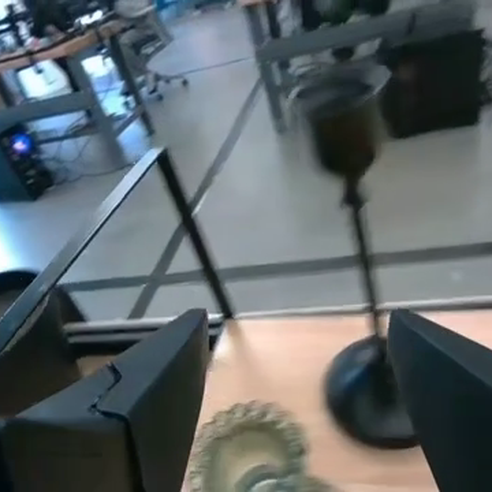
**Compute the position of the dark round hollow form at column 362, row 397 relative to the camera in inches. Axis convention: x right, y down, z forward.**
(2.2, 3.1, 9.2)

